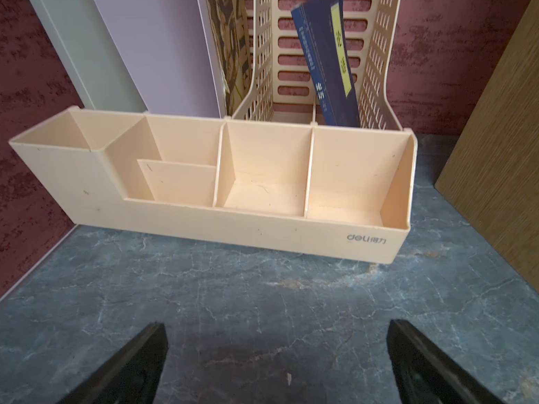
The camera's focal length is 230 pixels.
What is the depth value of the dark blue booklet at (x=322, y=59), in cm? 22.7
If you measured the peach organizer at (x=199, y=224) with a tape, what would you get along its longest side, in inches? 12.7
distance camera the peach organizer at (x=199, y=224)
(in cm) 21.4
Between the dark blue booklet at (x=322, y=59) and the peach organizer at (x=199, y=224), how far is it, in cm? 18.9
